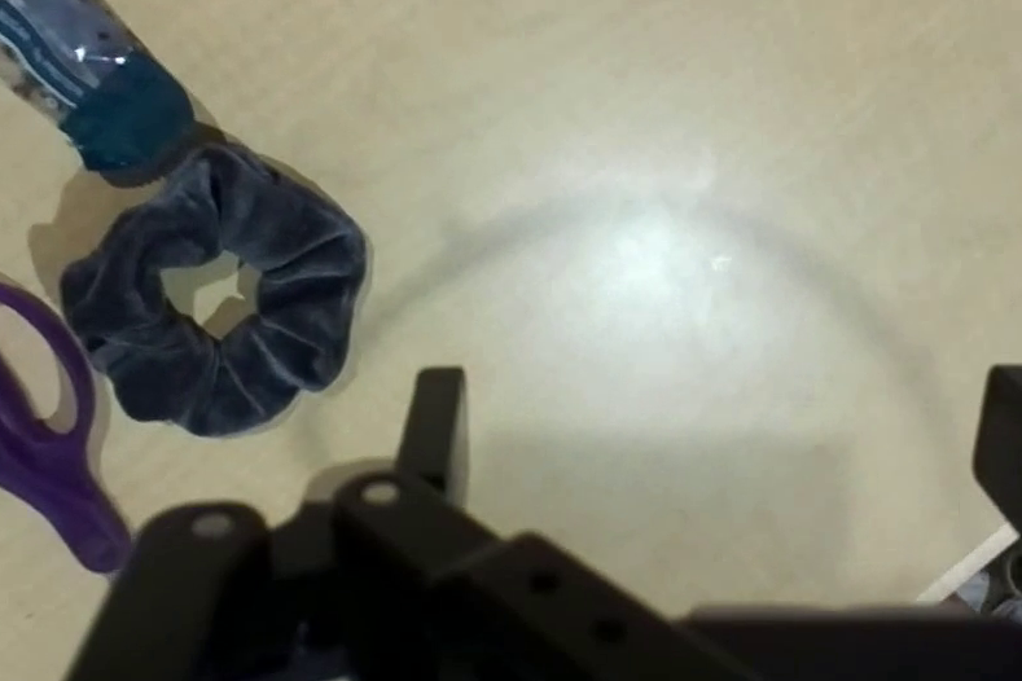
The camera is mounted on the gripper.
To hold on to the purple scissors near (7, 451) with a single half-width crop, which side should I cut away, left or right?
Right
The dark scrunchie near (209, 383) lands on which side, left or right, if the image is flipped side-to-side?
Right
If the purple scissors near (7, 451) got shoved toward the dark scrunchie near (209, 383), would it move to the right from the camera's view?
Yes
